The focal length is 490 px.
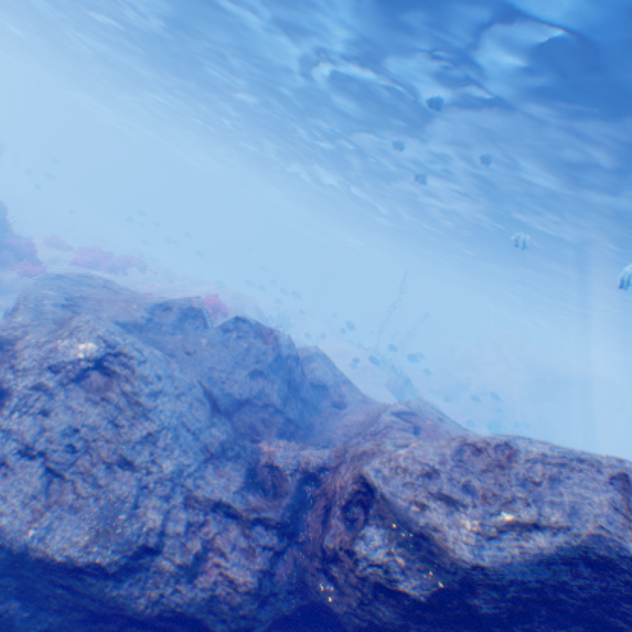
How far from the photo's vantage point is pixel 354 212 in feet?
144

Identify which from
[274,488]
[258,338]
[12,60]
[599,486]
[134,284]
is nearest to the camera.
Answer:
[599,486]

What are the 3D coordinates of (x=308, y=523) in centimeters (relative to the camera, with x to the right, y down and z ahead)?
(-11, 261, 657)

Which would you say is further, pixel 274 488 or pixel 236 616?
pixel 274 488

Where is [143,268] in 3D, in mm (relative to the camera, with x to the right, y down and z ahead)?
(-9847, -2795, 27376)

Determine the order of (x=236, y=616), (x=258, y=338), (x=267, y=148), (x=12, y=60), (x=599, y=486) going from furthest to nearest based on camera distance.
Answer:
(x=12, y=60)
(x=267, y=148)
(x=258, y=338)
(x=236, y=616)
(x=599, y=486)

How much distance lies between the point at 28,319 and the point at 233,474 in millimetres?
5023

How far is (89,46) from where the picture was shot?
30088 millimetres

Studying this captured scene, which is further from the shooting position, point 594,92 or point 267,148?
point 267,148

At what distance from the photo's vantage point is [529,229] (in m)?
24.4

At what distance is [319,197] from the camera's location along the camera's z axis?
44.8 meters

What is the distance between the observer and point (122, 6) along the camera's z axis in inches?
800

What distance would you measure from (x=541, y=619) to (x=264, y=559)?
2.94 meters

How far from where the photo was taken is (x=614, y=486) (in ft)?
16.1

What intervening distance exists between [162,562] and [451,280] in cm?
5504

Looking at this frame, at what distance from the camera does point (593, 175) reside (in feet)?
51.7

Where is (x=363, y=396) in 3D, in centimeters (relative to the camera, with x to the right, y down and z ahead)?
(117, 196, 1263)

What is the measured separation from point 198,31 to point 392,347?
55.6ft

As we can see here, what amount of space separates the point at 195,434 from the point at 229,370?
9.66 feet

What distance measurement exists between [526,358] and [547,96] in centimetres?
3467

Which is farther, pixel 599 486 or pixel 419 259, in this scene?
pixel 419 259

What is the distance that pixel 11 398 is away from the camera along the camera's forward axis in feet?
23.4

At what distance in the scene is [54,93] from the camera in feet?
216
